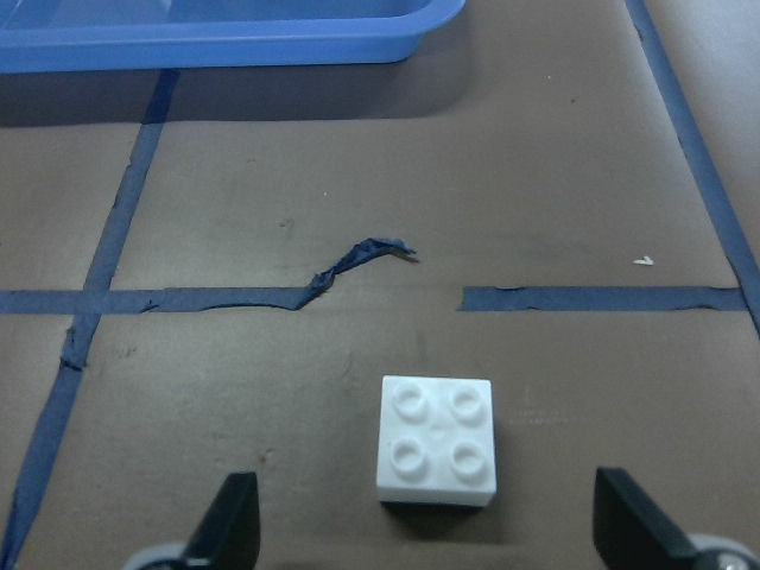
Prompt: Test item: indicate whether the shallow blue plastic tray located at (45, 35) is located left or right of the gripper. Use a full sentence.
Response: In this image, the shallow blue plastic tray located at (45, 35) sits on the gripper's left.

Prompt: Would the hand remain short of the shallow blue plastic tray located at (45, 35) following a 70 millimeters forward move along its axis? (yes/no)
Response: Yes.

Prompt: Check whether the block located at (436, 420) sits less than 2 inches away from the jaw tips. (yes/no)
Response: Yes.

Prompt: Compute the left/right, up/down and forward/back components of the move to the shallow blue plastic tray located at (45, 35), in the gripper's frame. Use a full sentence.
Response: Shift 159 millimeters to the left, 160 millimeters up and 93 millimeters forward.

